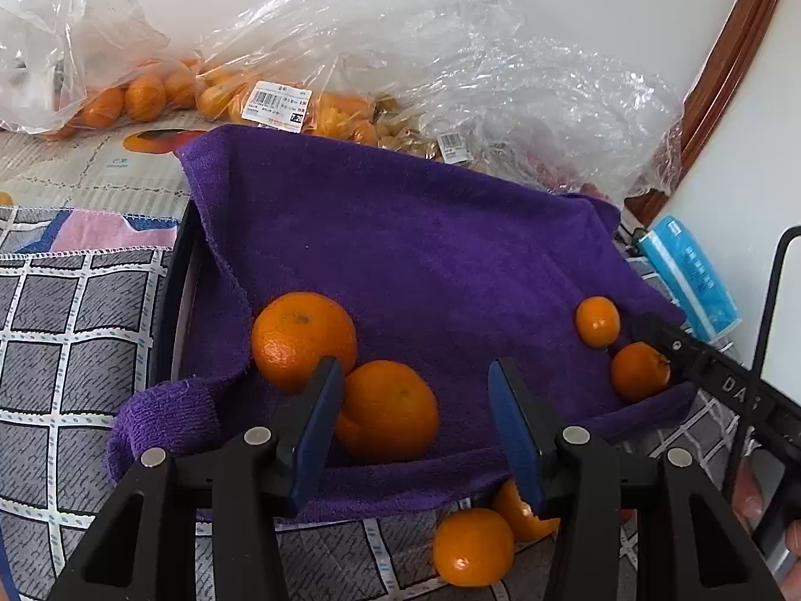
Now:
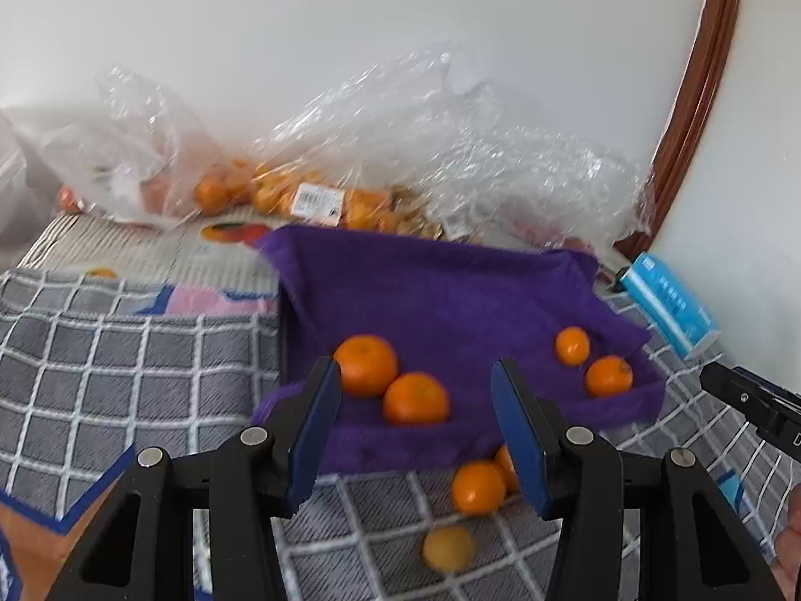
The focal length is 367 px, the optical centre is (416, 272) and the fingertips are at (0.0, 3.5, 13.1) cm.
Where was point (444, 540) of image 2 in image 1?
out of view
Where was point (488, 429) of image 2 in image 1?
[490, 465]
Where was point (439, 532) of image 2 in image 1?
out of view
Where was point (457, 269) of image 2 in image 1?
[452, 202]
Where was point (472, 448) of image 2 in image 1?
[467, 488]
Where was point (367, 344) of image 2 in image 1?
[309, 311]
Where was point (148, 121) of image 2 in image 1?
out of view
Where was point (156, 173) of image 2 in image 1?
[67, 62]
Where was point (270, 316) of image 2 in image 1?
[173, 251]
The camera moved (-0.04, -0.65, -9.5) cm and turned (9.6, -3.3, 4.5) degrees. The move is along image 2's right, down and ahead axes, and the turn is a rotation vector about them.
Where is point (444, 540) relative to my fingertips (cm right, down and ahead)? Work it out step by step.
Same point in image 1: out of view, so can't triangulate
Depth by eye ≈ 14.6 cm
Right of the camera ≈ 1.4 cm
Down from the camera ≈ 13.3 cm
Offset = (right, down, depth) - fingertips = (1.4, 13.3, 14.6) - (0.0, 3.5, 13.1) = (1.4, 9.8, 1.5) cm
Between the fingers? no
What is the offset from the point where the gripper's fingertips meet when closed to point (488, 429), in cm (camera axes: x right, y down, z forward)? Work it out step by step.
Same point in image 1: (490, 465)
Lens distortion: large, but it mostly cancels out here
Without the rotation = (490, 465) rotated by (-9.6, 3.3, -4.5) degrees = (542, 547)
Parallax in y = 547 - 429 = 118 px
Pixels from centre = 547 - 272 = 275 px
Depth = (focal length · move down - pixels from centre · move ahead) / parallax = (367 · (-0.65) - 275 · (-9.5)) / 118 = (-238.55 - (-2612.5)) / 118 = 2373.95 / 118 = 20.1 cm
Right of the camera ≈ 4.3 cm
Down from the camera ≈ 9.3 cm
Offset = (right, down, depth) - fingertips = (4.3, 9.3, 20.1) - (0.0, 3.5, 13.1) = (4.3, 5.8, 7.0) cm
Between the fingers? no
